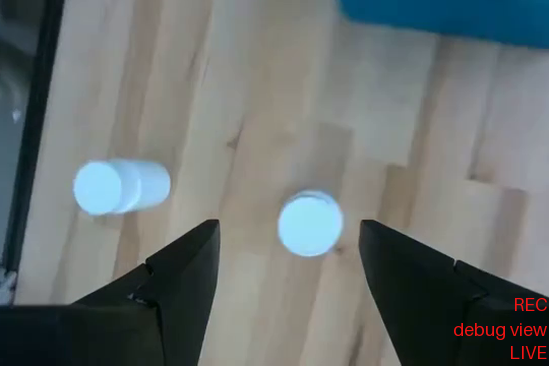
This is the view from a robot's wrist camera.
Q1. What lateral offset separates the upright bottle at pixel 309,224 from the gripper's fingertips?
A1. right: 0.6 inches

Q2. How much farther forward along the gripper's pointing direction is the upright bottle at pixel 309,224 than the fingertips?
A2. 3.0 inches

